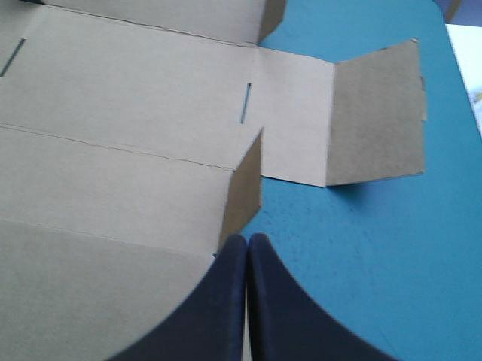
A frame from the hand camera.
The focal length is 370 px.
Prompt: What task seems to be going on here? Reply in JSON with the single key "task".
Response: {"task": "folding or assembling a flat cardboard box"}

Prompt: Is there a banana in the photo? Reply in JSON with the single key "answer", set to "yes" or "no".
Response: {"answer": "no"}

Prompt: How far must the jaws travel forward to reach the level of the box seen at <113, 98>, in millimetres? A rough figure will do. Write numbers in words.
Response: Three hundred eighteen millimetres

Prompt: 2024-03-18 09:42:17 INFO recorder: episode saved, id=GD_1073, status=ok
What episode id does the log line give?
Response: The log line gives the episode id GD_1073.

Prompt: I need to center on the box seen at <113, 98>. Shift left or right?
Response: Left

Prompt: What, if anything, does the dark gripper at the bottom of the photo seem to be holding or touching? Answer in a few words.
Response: Apparently nothing

